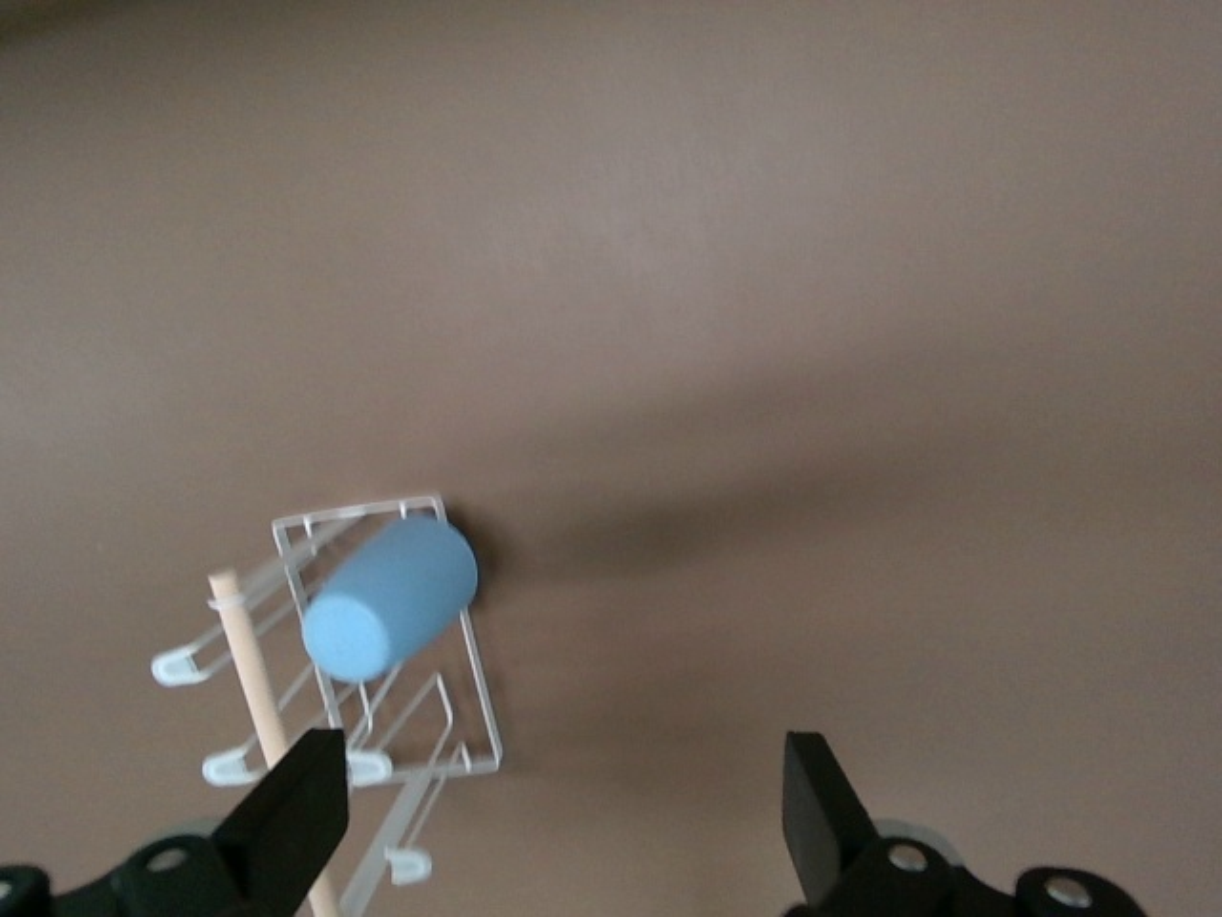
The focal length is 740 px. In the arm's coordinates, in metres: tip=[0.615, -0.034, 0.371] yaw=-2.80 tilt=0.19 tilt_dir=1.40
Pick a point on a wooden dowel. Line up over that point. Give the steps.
Wooden dowel: at (256, 669)
Going straight down, the gripper lands at: (650, 423)
Gap right in the picture: about -0.211 m
Gap up in the picture: about -0.105 m
Picture right, in the arm's axes = (cos(yaw), sin(yaw)) = (cos(-2.80), sin(-2.80)) = (-0.942, -0.335)
Picture up, in the arm's axes = (-sin(yaw), cos(yaw)) = (0.335, -0.942)
Move = gap right * picture right + gap up * picture up = -0.211 * (-0.942, -0.335) + (-0.105) * (0.335, -0.942) = (0.164, 0.170) m
New position = tip + move = (0.615, -0.034) + (0.164, 0.170) = (0.779, 0.136) m
Distance to move = sqrt(0.164^2 + 0.170^2) = 0.236 m
Lined up already (within 0.02 m)? 0.236 >= 0.02, so no
